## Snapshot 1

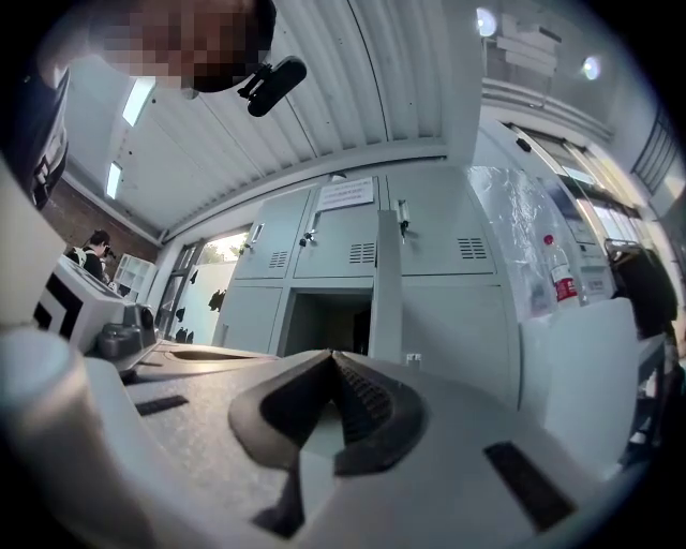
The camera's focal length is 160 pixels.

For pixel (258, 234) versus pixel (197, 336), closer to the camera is pixel (258, 234).
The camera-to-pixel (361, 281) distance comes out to 40.1 cm.
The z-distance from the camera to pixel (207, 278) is 201.7 cm.
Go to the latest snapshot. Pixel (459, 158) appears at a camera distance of 99.9 cm.
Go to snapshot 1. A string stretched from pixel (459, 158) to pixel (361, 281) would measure 152.7 cm.
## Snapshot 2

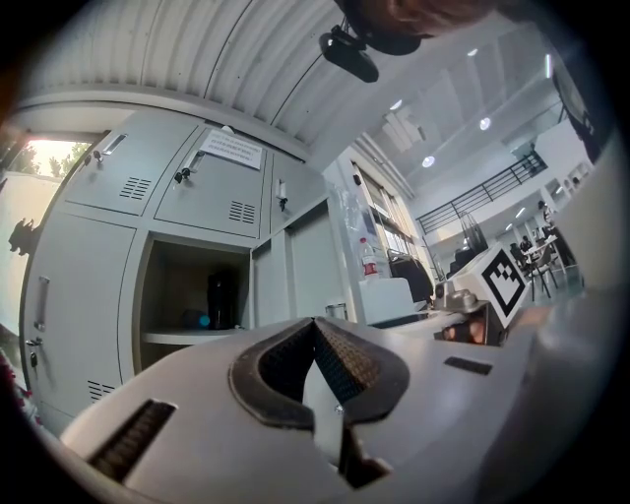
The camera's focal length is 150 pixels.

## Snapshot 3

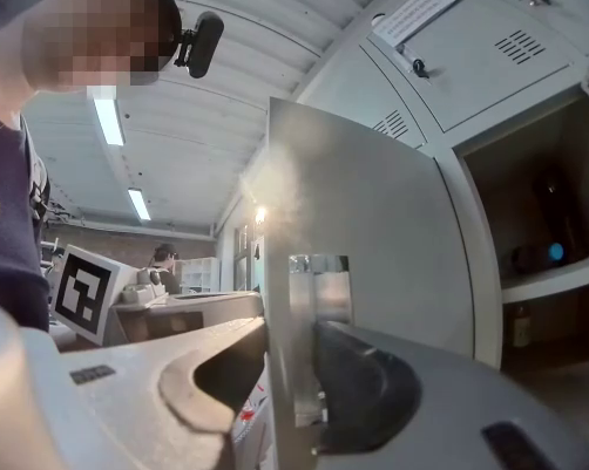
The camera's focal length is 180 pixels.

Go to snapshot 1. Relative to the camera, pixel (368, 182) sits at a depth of 55.2 cm.
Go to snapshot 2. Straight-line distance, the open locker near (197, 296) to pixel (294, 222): 46.3 cm.
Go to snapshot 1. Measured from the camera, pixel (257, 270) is 55.3 cm away.
